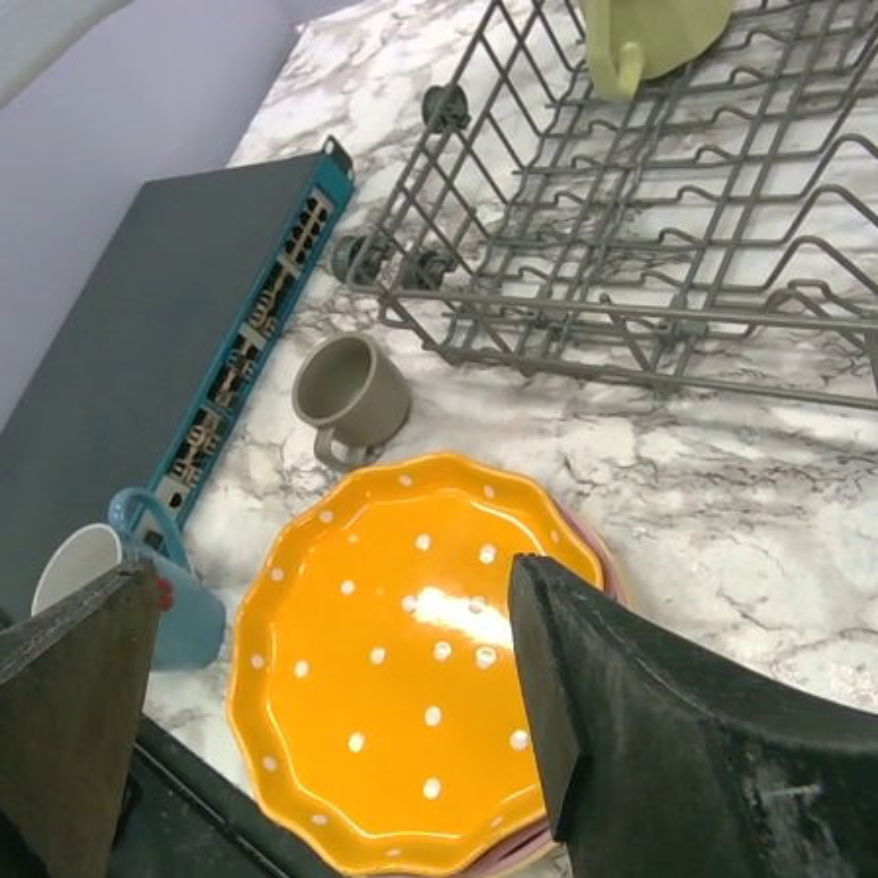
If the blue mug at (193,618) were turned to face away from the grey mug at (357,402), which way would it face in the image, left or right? Left
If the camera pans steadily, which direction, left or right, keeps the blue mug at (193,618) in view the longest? Left
